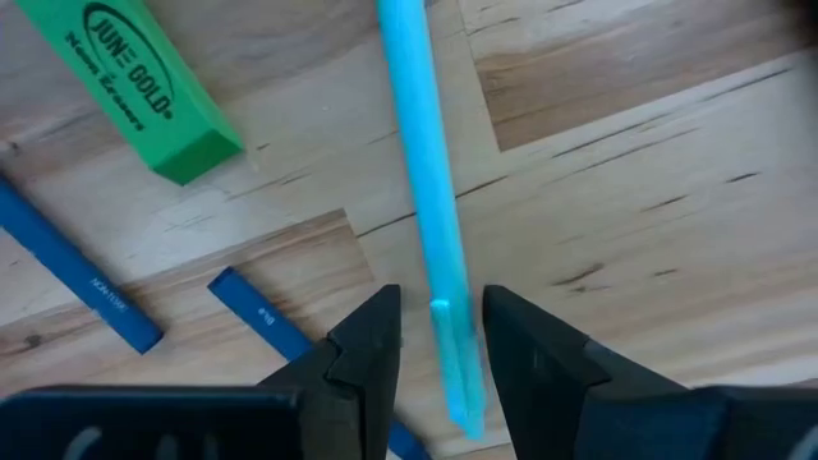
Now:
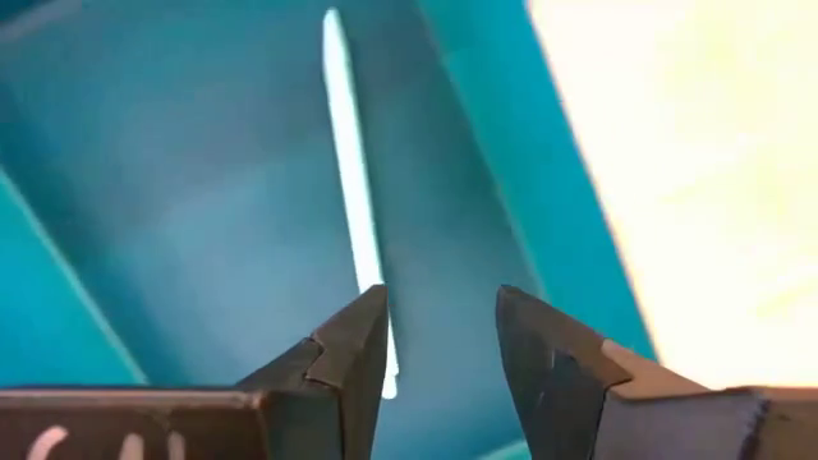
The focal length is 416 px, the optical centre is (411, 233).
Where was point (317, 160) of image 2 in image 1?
out of view
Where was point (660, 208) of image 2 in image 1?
out of view
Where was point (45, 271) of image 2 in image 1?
out of view
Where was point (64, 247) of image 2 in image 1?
out of view
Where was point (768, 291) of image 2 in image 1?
out of view
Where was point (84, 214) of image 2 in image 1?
out of view
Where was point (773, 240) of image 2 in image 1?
out of view
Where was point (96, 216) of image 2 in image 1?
out of view
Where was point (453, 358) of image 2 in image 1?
out of view
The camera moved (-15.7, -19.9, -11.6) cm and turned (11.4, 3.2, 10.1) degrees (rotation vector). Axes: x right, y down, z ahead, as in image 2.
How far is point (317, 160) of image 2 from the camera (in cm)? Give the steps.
In image 1: out of view, so can't triangulate
Estimated depth ≈ 16.0 cm
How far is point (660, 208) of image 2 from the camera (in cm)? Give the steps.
In image 1: out of view, so can't triangulate
Estimated depth ≈ 16.9 cm
